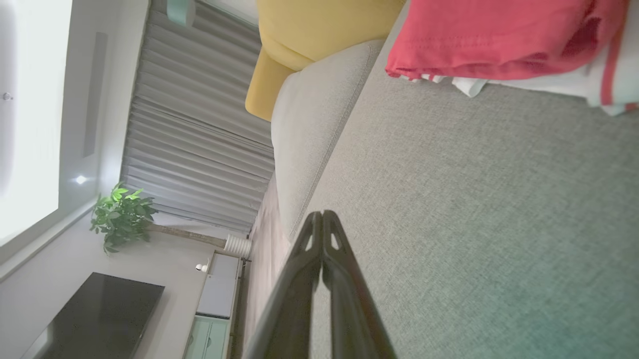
From where the picture was taken, point (x=302, y=145) is about 0.67 m away.
For point (x=510, y=192) versus point (x=222, y=339), closer to the camera is point (x=510, y=192).
The estimated distance from point (x=302, y=145) to point (x=463, y=80) is 0.54 m.
The camera sees point (x=160, y=271) at a depth of 2.84 m.
